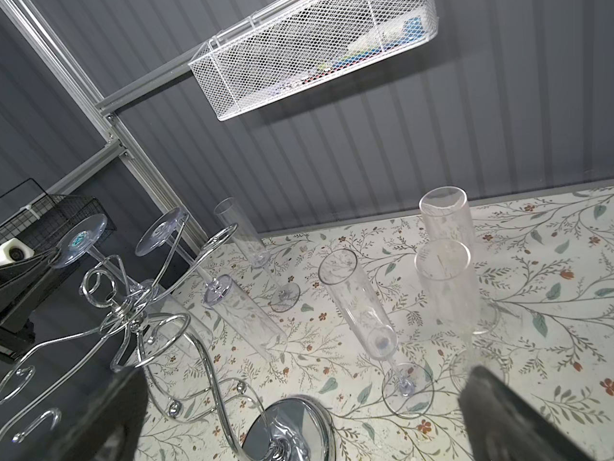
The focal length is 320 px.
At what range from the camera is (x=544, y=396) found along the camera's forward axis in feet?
1.320

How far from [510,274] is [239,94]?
1.742 feet

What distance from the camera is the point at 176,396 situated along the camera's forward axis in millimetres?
661

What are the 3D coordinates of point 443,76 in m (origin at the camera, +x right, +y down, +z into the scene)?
(0.238, -0.252, 0.544)

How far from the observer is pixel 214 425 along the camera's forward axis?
0.579 meters

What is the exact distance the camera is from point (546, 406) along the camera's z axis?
39.5 centimetres

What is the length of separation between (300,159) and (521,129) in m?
0.443

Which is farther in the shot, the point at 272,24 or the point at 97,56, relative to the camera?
the point at 97,56

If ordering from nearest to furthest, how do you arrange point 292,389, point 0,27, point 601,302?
point 601,302, point 292,389, point 0,27

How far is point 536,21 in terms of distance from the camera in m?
0.457

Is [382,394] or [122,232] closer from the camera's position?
[382,394]

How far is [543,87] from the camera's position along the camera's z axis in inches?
20.15

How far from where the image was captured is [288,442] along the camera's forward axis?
477mm

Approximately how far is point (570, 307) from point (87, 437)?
0.557 m

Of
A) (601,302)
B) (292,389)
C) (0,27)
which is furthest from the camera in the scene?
(0,27)

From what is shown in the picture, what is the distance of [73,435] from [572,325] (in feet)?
1.781

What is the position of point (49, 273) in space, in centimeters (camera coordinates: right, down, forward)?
(-28.2, 4.3, 35.7)

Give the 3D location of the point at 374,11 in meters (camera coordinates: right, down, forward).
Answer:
(0.092, -0.283, 0.422)

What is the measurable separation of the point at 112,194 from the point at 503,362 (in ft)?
3.023

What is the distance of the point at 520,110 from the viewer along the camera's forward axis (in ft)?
1.791

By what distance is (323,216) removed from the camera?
2.830 ft

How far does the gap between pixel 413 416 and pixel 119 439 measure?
450 millimetres

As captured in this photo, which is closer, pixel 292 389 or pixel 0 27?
pixel 292 389
